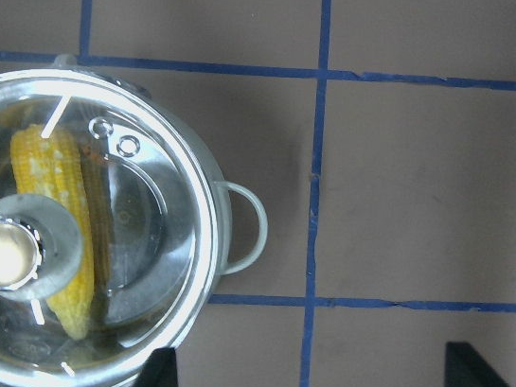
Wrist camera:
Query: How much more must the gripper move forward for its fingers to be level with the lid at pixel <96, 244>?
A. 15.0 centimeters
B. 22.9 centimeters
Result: B
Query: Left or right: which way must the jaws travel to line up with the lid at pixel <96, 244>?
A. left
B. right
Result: A
